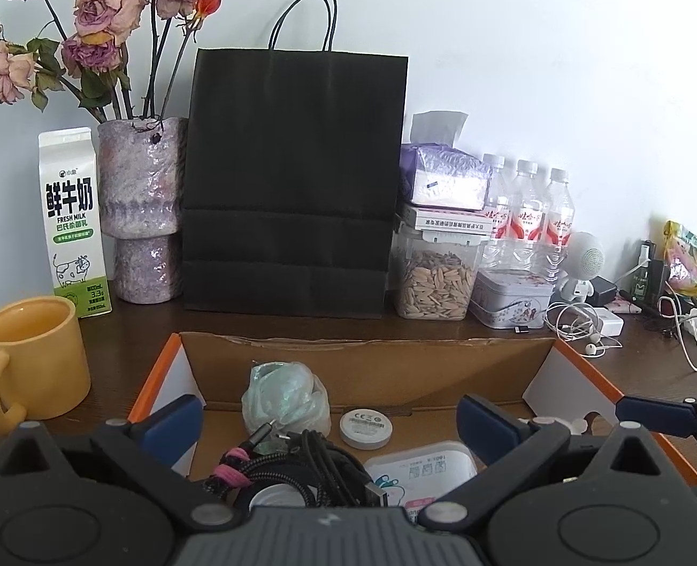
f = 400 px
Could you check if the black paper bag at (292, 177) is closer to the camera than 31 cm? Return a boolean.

false

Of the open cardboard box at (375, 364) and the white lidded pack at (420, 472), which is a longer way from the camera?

the open cardboard box

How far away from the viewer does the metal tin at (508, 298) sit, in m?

0.501 m

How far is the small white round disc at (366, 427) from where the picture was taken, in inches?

11.4 in

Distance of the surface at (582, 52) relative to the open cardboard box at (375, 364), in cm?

63.7 cm

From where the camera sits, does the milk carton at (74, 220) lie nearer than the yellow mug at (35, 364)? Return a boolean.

false

